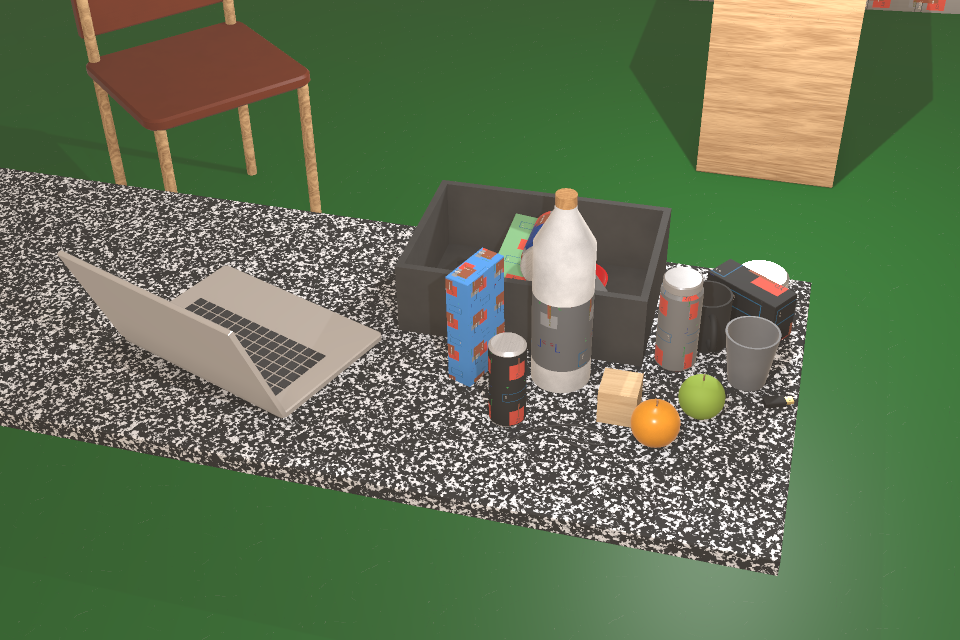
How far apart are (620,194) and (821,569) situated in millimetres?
1396

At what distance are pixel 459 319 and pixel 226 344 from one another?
32.9 centimetres

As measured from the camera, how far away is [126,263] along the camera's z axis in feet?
6.866

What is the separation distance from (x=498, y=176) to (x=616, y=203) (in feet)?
5.181

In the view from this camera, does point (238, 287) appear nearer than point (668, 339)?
No

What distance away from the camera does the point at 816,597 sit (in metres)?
2.317

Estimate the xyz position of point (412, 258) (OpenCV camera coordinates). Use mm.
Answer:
(-104, -94, 1911)

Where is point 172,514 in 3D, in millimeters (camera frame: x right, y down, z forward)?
(-620, 392, 2508)

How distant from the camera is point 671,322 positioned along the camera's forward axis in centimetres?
179.0

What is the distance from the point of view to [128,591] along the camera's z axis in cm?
234.9

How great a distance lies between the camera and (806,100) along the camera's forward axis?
3.343 m

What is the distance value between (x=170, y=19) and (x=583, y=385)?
3.149m

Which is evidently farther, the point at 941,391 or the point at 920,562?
the point at 941,391

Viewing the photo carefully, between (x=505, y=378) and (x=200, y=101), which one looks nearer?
(x=505, y=378)

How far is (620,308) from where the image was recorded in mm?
1804

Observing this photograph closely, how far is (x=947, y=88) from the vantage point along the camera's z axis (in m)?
3.953

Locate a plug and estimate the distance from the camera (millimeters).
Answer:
(777,401), 1776 millimeters

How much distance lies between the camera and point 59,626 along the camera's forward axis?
2285mm

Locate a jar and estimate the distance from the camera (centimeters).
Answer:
[679,319], 178.2 centimeters
